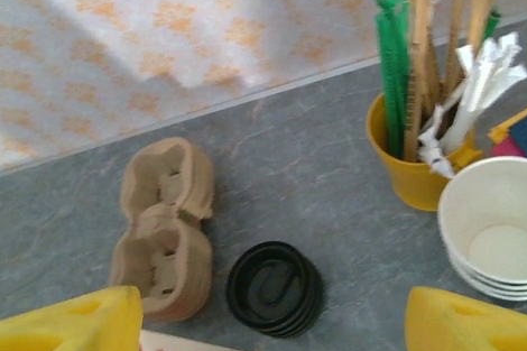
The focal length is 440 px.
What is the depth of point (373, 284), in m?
0.460
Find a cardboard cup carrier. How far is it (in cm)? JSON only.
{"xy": [166, 237], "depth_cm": 50.9}
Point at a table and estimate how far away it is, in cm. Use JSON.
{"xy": [304, 159], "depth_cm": 57.0}
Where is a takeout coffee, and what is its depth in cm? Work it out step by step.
Location: (275, 288)
Edges: (236, 262), (316, 318)
Span in pixels = √((316 − 236)² + (318 − 262)²) = 98 px
Physical span ≈ 9.9 cm
Depth = focal length × physical span ÷ span in pixels = 440 × 9.9 ÷ 98 = 44.4 cm
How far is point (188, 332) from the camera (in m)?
0.518
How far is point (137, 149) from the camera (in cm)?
71.1
